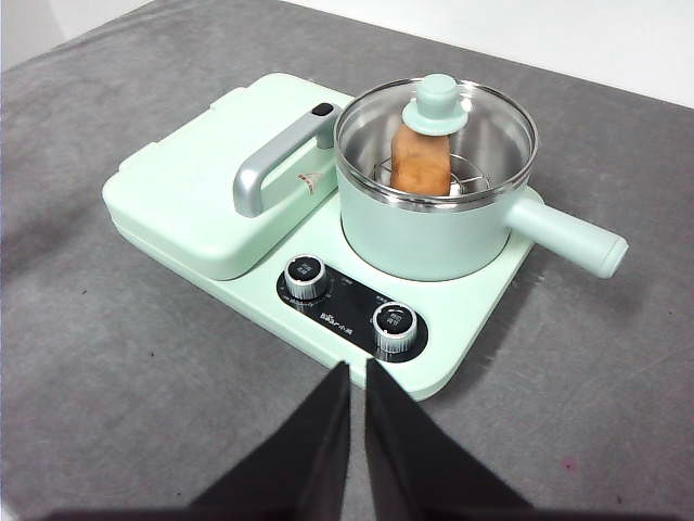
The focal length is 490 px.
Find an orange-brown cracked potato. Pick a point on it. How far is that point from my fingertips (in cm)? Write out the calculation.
Where the fingertips would meet: at (359, 376), depth ≈ 12.3 cm
Orange-brown cracked potato: at (420, 156), depth ≈ 38.0 cm
Ahead = object depth − fingertip depth = 38.0 − 12.3 = 25.7 cm
Right of the fingertips ≈ 4.9 cm
Down from the fingertips ≈ -10.9 cm
Total distance = √(ahead² + right² + down²) = √(25.7² + 4.9² + (-10.9)²) = 28.3 cm
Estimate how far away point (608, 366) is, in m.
0.41
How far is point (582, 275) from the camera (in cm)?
47.1
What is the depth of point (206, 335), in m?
0.44
